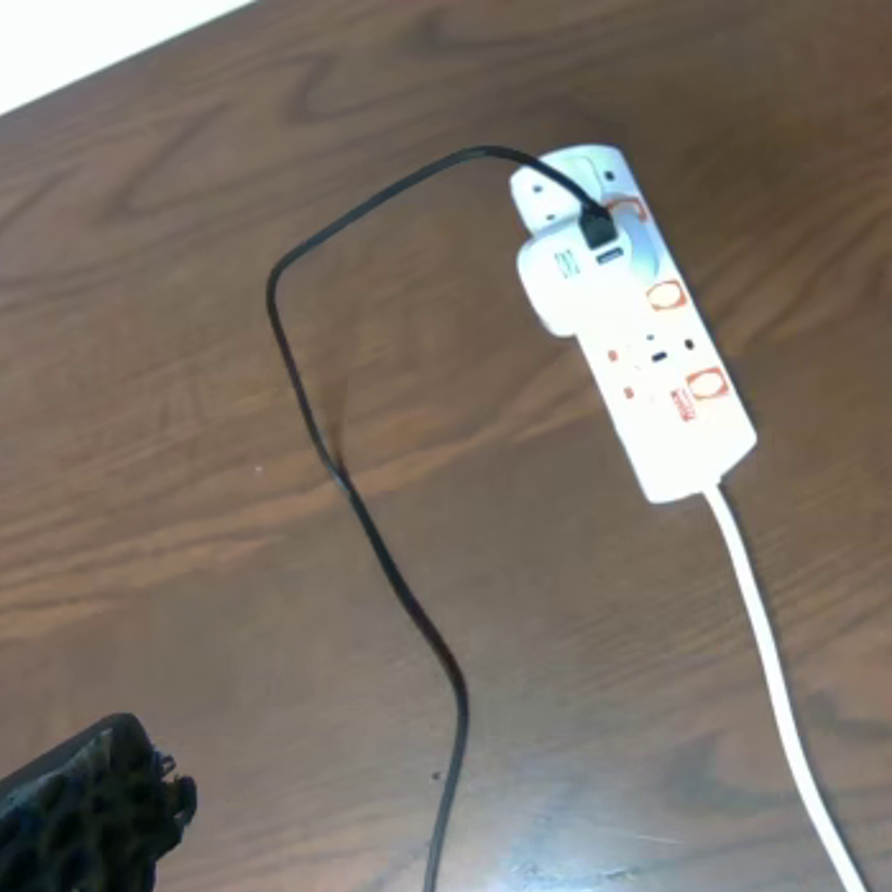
- left/right shift for the white adapter at (612, 297): Right by 0.033 m
- forward distance from fingertips along the gripper's axis to the white adapter at (612, 297): 0.360 m
